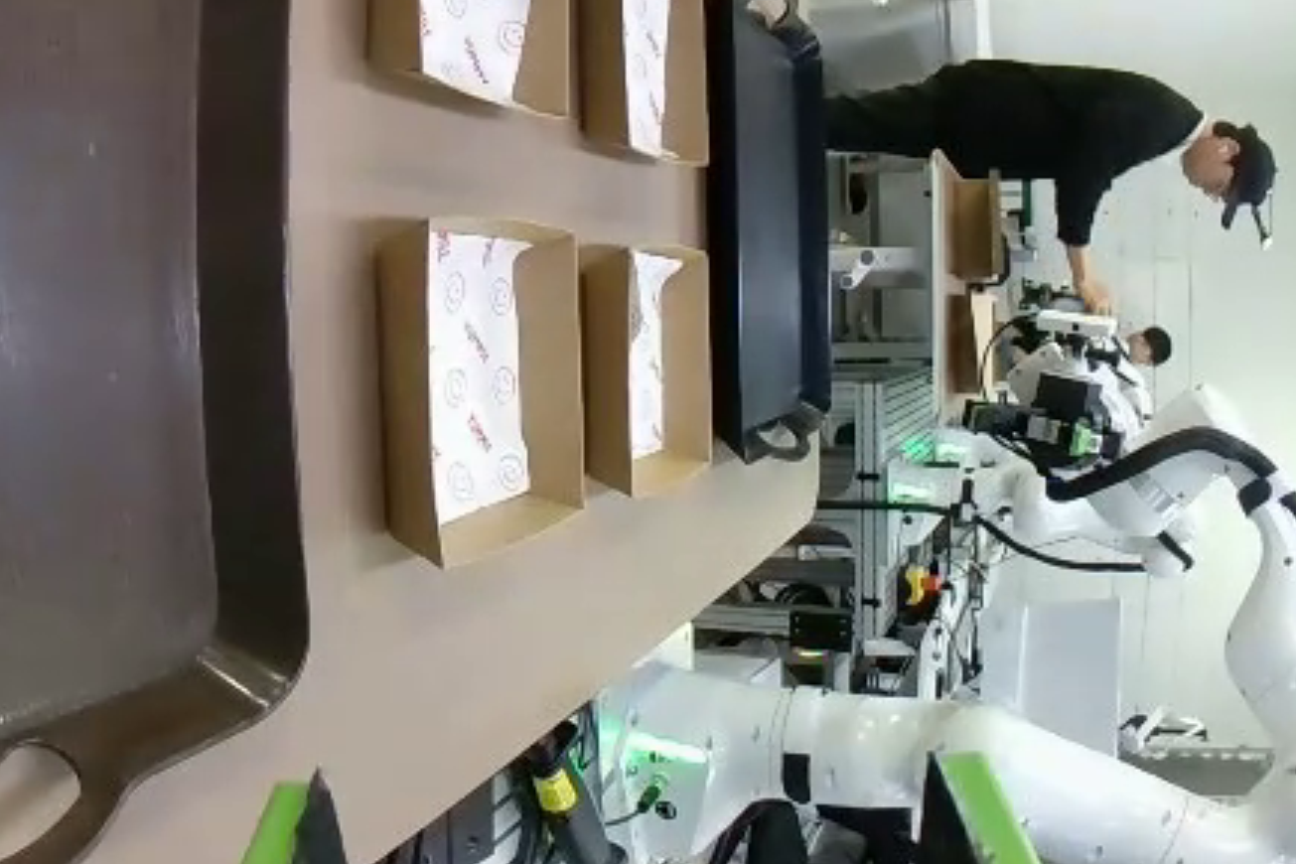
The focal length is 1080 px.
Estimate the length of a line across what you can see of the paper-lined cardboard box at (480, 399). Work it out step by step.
True span ≈ 15.5 cm
Edge pixels: (477, 218), (483, 554)
Span in the image = √((483 − 477)² + (554 − 218)²) = 336 px
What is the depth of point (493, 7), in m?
0.50
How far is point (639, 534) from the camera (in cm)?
69.0
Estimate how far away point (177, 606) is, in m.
0.33
